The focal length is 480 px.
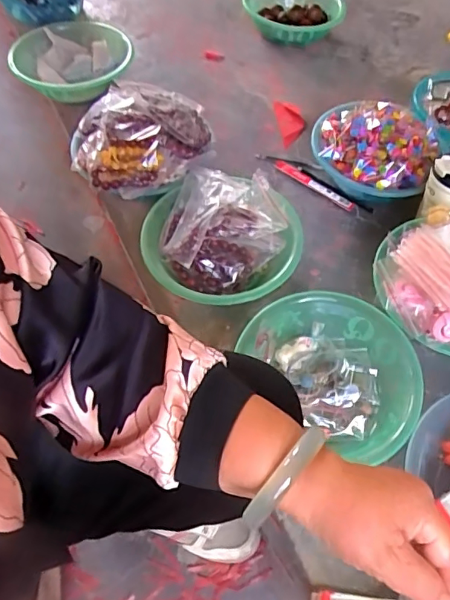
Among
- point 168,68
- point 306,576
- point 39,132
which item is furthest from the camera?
point 39,132

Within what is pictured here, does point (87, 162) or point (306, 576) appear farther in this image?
point (87, 162)

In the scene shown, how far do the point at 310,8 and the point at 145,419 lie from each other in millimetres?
1228

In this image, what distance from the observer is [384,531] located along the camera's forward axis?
0.878 feet

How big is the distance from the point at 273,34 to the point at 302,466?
117.6cm

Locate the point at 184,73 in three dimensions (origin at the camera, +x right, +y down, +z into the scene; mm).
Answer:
(-94, -538, 1150)

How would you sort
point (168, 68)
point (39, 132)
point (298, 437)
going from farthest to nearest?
point (39, 132) → point (168, 68) → point (298, 437)

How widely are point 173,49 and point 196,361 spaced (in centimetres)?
107.2

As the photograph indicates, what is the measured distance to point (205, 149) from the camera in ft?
2.764

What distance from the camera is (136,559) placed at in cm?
72.8

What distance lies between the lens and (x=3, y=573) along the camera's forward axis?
0.255 metres

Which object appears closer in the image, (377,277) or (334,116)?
(377,277)

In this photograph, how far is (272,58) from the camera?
1185 millimetres

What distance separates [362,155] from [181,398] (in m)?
0.654

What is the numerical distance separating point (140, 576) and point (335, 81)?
108.2cm

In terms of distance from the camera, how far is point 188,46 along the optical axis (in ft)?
3.737

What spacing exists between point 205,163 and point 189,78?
43.6cm

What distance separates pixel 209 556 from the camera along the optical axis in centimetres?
70.2

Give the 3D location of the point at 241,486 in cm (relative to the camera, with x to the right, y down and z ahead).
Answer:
(1.1, 11.8, 30.8)

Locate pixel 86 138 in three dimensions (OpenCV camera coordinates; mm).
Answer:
(-233, -275, 842)

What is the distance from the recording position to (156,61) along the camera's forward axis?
3.963 feet

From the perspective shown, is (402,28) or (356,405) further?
(402,28)

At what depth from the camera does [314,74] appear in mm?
1167
